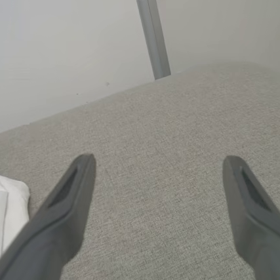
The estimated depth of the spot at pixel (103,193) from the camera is 30.4 centimetres.
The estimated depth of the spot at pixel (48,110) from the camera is 65.0 centimetres.
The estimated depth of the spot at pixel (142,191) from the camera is 29.7 centimetres.
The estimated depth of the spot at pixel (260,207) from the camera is 8.6 centimetres.
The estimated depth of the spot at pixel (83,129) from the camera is 41.0 centimetres.
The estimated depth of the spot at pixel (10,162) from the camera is 38.7 centimetres.
